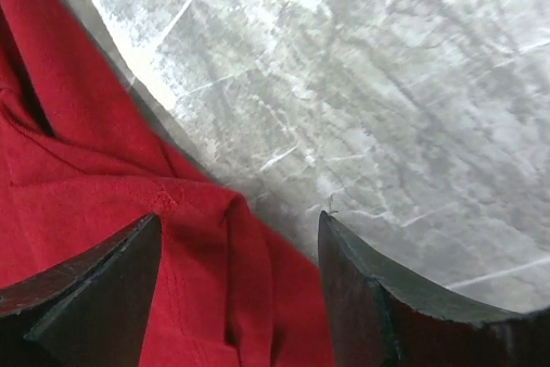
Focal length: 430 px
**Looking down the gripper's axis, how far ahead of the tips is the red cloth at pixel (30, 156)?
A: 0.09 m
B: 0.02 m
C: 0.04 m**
B: 0.02 m

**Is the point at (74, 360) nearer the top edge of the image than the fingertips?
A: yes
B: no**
B: no

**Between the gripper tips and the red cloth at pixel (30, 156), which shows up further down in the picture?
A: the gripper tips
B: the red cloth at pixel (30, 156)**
A: the gripper tips

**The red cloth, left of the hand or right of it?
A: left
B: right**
A: left

